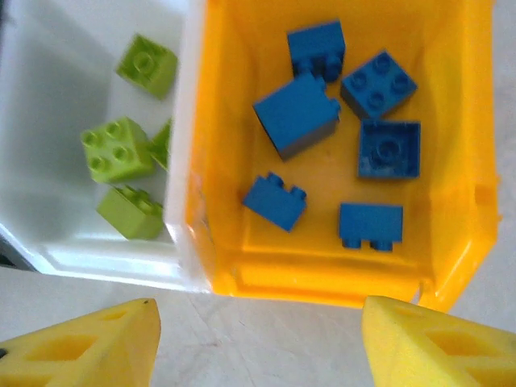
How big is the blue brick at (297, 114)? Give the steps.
Physical size ≈ 3.9 cm
Edges: (267, 133), (328, 97)
Size in pixels = √((328 - 267)² + (133 - 97)²) = 71 px
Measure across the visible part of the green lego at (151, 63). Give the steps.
Physical size ≈ 3.1 cm
Edges: (139, 86), (161, 46)
Size in pixels = √((161 - 139)² + (86 - 46)²) = 46 px
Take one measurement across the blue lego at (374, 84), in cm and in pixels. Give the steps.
Physical size ≈ 3.1 cm
Edges: (362, 66), (391, 109)
Size in pixels = √((391 - 362)² + (109 - 66)²) = 52 px
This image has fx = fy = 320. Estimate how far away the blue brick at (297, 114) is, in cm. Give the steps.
Distance = focal length · physical size / size in pixels = 320 · 3.9 / 71 = 17.6 cm
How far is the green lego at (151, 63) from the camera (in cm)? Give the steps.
Distance = focal length · physical size / size in pixels = 320 · 3.1 / 46 = 21.6 cm
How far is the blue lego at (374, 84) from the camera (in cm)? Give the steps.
Distance = focal length · physical size / size in pixels = 320 · 3.1 / 52 = 19.1 cm
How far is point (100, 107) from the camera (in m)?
0.24
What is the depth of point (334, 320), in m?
0.19
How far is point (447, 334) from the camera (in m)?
0.07
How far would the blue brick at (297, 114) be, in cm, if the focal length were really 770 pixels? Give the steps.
Distance = focal length · physical size / size in pixels = 770 · 3.9 / 71 = 42.3 cm
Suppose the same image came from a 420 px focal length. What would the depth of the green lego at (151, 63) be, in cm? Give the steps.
Distance = focal length · physical size / size in pixels = 420 · 3.1 / 46 = 28.3 cm
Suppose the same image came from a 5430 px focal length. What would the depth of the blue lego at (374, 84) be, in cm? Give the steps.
Distance = focal length · physical size / size in pixels = 5430 · 3.1 / 52 = 323.7 cm
